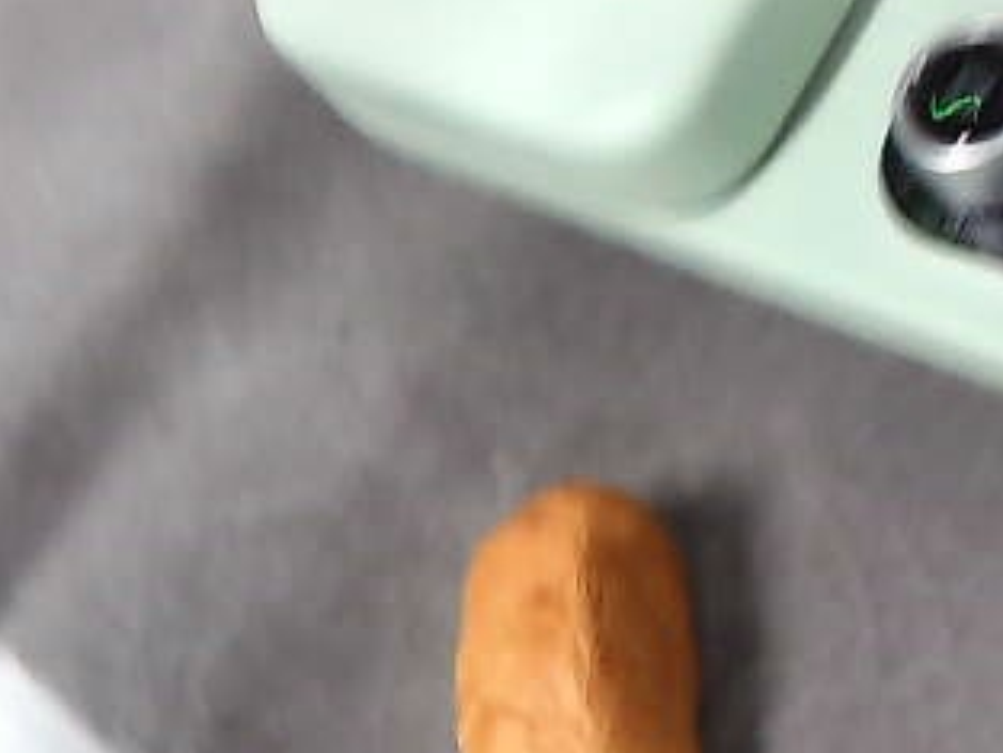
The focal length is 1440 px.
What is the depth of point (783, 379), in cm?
37.7
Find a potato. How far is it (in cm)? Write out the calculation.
Location: (584, 677)
Endpoints: (456, 676), (700, 676)
Size in pixels = 700 − 456 = 244 px
Actual size ≈ 5.9 cm
Distance = focal length × actual size ÷ size in pixels = 1440 × 5.9 ÷ 244 = 34.8 cm
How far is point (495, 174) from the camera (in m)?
0.383
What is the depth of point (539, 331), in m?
0.423
